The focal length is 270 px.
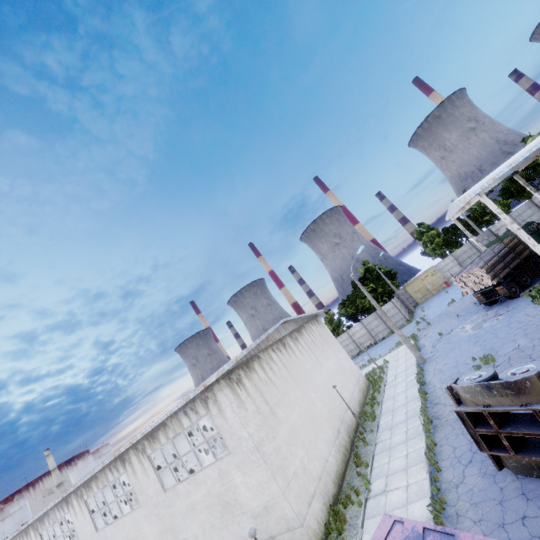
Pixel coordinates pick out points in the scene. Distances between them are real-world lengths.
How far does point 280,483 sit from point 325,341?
546 inches

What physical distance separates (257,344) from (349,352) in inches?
1182

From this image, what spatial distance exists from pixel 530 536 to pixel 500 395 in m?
3.26

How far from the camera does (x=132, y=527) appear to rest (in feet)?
51.5

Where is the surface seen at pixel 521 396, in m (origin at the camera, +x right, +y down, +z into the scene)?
(7.06, 3.53, 7.57)

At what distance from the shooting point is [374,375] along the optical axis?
26.4 metres

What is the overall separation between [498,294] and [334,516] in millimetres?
20146

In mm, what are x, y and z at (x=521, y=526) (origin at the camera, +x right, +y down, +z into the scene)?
(6678, 6813, 7184)

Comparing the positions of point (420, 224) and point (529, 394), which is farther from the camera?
point (420, 224)

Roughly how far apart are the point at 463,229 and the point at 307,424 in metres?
29.3

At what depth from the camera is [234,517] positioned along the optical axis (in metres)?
12.3

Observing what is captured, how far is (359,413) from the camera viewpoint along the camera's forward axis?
66.2 ft

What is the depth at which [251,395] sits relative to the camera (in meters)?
13.5

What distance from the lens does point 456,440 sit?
11.6 meters

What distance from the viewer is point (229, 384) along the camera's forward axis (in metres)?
13.0

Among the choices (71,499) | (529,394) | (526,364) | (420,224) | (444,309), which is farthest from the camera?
(420,224)

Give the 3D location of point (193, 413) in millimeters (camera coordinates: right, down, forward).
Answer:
(-3745, 7014, 13242)

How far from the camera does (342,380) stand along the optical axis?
21594 mm

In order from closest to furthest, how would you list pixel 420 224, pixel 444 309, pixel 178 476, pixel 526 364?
pixel 526 364 → pixel 444 309 → pixel 178 476 → pixel 420 224

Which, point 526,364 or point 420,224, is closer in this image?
point 526,364

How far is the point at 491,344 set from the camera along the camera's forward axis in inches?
669

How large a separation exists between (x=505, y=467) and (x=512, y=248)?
787 inches

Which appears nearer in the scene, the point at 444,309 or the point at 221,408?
the point at 221,408
